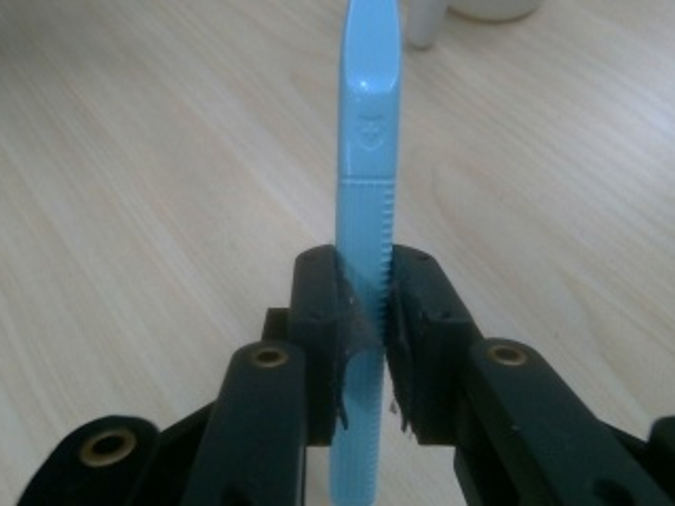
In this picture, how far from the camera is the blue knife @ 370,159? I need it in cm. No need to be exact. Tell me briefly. Approximately 8 cm.
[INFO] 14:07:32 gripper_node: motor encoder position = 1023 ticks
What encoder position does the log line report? 1023 ticks
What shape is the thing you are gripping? Long, narrow and slim
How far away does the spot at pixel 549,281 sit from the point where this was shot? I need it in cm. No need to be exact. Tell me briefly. 19 cm or so.
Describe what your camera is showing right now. My black gripper jaws are closed around a light blue plastic object with a ridged edge. Below it is a pale surface with a wood-grain pattern, and part of a whitish object is visible at the top edge.
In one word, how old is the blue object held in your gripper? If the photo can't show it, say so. Unknown
